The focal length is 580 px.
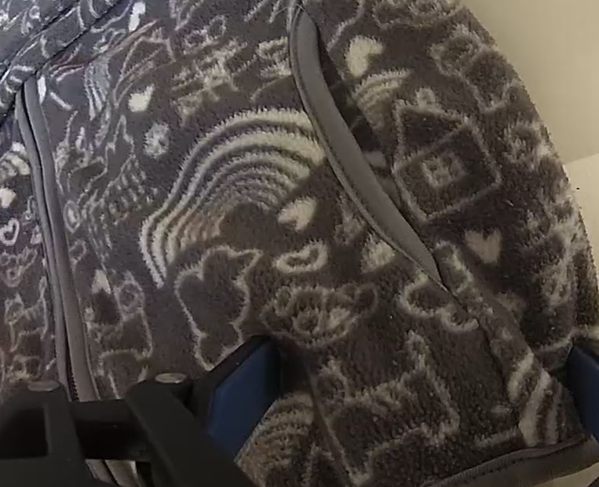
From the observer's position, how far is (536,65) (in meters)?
0.162

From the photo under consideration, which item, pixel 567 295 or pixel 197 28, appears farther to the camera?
pixel 197 28

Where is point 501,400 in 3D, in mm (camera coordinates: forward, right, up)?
(127, 45, -37)

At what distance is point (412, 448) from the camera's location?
125 mm

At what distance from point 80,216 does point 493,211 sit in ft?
0.515

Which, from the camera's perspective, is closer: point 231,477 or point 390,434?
point 231,477

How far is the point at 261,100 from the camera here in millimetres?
179

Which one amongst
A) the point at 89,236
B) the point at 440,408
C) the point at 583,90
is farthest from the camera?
the point at 89,236

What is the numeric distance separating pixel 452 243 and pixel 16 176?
20.9 cm

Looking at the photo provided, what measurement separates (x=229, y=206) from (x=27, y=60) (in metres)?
0.158

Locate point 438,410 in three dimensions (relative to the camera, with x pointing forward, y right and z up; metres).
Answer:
(0.126, 0.030, -0.038)

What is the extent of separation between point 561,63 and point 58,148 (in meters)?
0.213

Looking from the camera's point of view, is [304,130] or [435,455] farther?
[304,130]

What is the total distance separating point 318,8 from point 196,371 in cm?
12.5

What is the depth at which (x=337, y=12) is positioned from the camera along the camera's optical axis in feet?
0.599

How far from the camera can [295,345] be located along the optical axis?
14.5cm

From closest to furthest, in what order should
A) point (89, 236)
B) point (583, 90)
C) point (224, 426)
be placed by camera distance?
point (224, 426), point (583, 90), point (89, 236)

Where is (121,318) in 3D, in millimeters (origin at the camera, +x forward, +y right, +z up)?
(203, -65, -27)

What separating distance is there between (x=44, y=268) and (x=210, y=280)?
0.355 feet

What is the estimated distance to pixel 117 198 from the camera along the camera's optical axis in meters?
0.205

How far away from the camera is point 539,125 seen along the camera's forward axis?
0.468 ft

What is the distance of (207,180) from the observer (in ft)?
0.609

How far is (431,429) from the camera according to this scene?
125 mm
